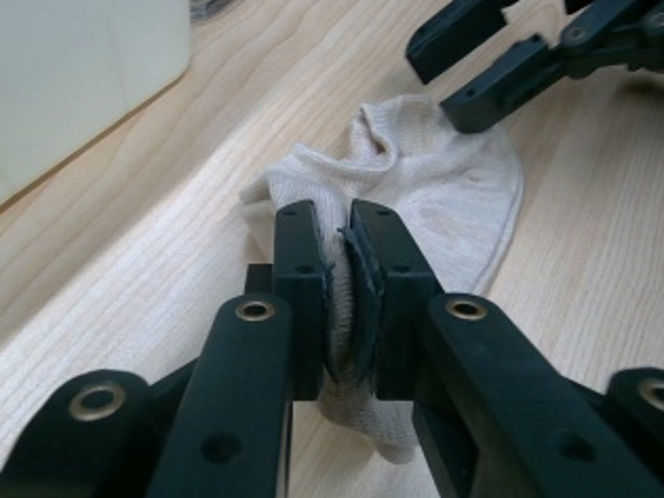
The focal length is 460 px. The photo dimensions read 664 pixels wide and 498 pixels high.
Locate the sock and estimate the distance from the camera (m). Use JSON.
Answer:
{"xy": [426, 184], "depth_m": 0.183}

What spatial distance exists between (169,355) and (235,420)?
97mm

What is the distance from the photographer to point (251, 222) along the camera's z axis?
0.539 ft

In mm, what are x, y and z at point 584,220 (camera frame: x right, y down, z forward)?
(105, -12, 199)

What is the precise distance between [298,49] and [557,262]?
0.161m

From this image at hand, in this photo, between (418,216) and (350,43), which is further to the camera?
(350,43)

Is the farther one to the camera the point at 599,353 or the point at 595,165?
the point at 595,165

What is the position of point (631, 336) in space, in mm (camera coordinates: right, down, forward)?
(107, 31, 171)

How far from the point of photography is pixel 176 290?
15.3 centimetres

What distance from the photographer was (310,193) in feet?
0.475

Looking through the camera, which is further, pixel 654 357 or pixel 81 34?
pixel 654 357

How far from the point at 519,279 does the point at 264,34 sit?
17.6 centimetres

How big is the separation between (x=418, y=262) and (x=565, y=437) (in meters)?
0.039

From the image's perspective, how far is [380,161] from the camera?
17.1cm

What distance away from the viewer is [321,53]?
0.780 ft

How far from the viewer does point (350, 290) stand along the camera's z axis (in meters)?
0.101

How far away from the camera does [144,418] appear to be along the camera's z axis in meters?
0.059

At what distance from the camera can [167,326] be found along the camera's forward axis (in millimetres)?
145
